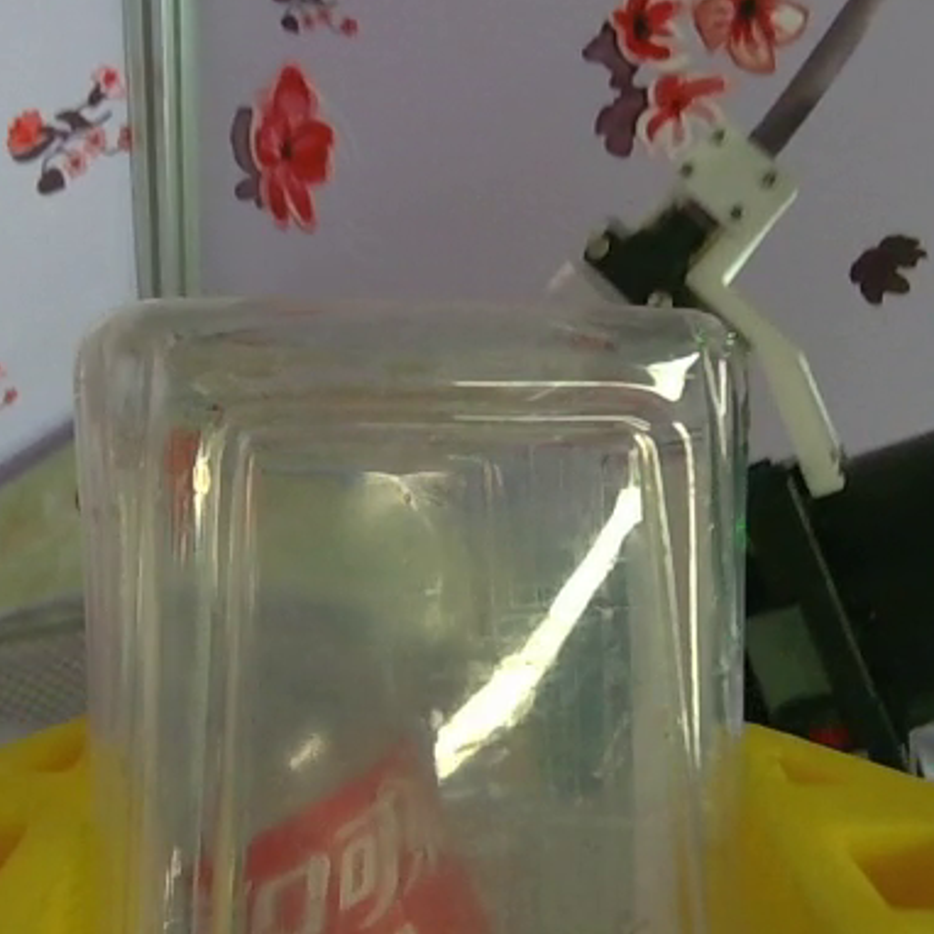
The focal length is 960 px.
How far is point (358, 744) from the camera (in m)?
0.071
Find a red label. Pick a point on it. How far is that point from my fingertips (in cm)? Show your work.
Where the fingertips would meet: at (429, 710), depth ≈ 9.5 cm
Red label: at (360, 905), depth ≈ 6.9 cm
Forward = object depth - fingertip depth = 6.9 - 9.5 = -2.6 cm
Right of the fingertips ≈ -0.5 cm
Down from the fingertips ≈ 0.6 cm
Total distance = sqrt(forward^2 + right^2 + down^2) = sqrt((-2.6)^2 + (-0.5)^2 + 0.6^2) = 2.7 cm
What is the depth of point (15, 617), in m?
0.237
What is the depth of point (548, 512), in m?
0.074
